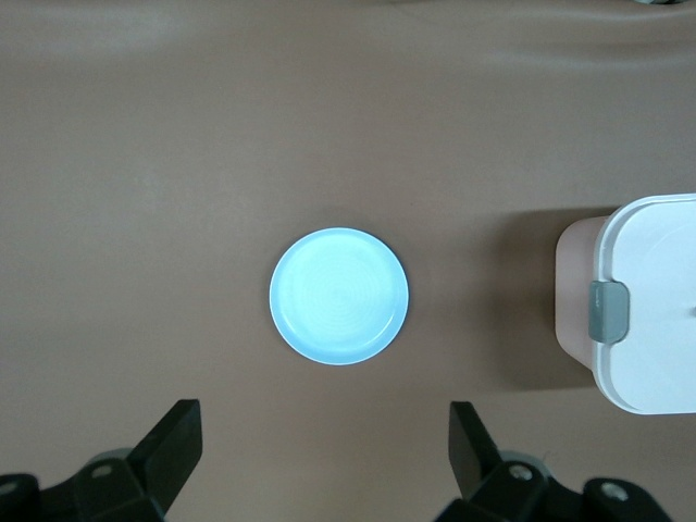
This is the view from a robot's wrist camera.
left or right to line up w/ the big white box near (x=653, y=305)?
right
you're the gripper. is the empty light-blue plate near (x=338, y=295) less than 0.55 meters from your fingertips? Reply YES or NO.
YES
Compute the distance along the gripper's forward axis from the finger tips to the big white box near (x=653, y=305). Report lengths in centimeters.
27.6 centimeters
